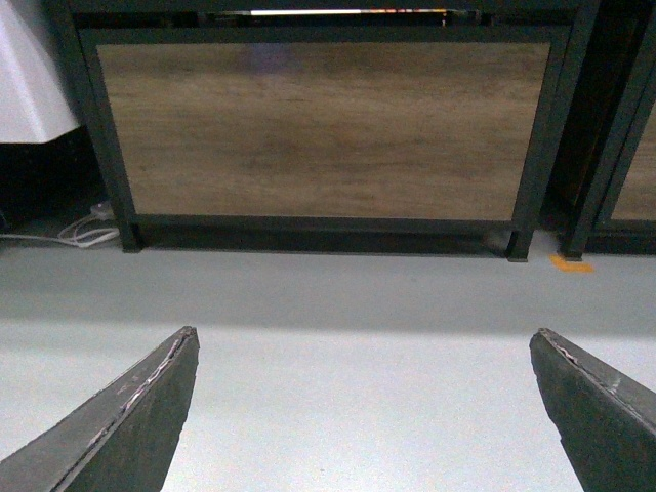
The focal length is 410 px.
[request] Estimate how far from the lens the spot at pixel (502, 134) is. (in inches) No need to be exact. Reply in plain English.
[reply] The camera is separated from the spot at pixel (502, 134) by 35 in.
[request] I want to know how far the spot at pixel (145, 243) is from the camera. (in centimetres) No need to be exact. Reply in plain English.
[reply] Measured from the camera, the spot at pixel (145, 243) is 116 cm away.
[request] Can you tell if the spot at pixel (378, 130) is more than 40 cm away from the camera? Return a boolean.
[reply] True
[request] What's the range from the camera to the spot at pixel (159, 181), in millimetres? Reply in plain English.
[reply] The distance from the camera to the spot at pixel (159, 181) is 999 mm.
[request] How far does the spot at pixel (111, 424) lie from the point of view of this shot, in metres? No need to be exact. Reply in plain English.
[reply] Looking through the camera, the spot at pixel (111, 424) is about 0.07 m away.
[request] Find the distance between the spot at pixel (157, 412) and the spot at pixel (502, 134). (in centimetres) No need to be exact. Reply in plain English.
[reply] The spot at pixel (157, 412) and the spot at pixel (502, 134) sit about 95 cm from each other.
